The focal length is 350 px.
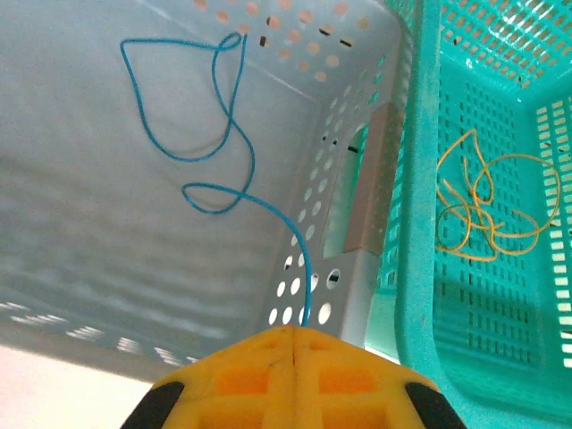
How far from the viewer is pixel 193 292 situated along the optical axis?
0.187 meters

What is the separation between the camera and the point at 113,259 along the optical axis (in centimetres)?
17.6

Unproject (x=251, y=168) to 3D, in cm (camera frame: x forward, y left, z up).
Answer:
(22.2, 2.0, 3.0)

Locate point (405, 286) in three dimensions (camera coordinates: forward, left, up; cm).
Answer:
(11.7, -4.0, -2.3)

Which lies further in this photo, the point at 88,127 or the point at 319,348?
the point at 88,127

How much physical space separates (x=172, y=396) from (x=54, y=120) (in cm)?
17.8

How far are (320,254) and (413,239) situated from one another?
0.172 ft

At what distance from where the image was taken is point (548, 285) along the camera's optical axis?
29.3 cm

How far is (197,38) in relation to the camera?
231 mm

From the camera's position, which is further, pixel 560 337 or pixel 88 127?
pixel 560 337

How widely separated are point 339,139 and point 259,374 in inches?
6.36

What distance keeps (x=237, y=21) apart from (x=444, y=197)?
20.2cm

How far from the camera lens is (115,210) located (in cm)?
18.2

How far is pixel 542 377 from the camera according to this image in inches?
10.52

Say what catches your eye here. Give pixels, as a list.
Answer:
- blue cable [307, 286]

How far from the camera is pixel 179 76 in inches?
8.62

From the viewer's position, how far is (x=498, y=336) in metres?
0.266

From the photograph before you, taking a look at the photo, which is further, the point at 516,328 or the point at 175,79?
the point at 516,328
